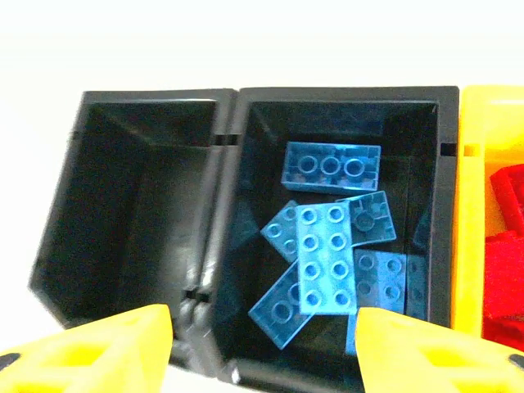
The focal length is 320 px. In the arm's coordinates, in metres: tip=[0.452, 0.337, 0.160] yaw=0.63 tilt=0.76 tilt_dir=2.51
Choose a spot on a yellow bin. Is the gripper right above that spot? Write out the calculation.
Yellow bin: pixel (474, 205)
Where the gripper would land: (310, 308)
Offset right in the image ≈ 0.080 m
Offset up in the image ≈ 0.047 m
Image right, in the arm's axes = (cos(yaw), sin(yaw)) = (cos(0.63), sin(0.63)) = (0.808, 0.589)
Image up, in the arm's axes = (-sin(yaw), cos(yaw)) = (-0.589, 0.808)
Move = offset right × image right + offset up × image up = 0.080 × (0.808, 0.589) + 0.047 × (-0.589, 0.808) = (0.037, 0.085) m
Target = tip + move = (0.452, 0.337) + (0.037, 0.085) = (0.489, 0.422) m
Distance to move = √(0.037² + 0.085²) = 0.093 m
Lined up (within 0.02 m)? 0.093 ≥ 0.02, so no
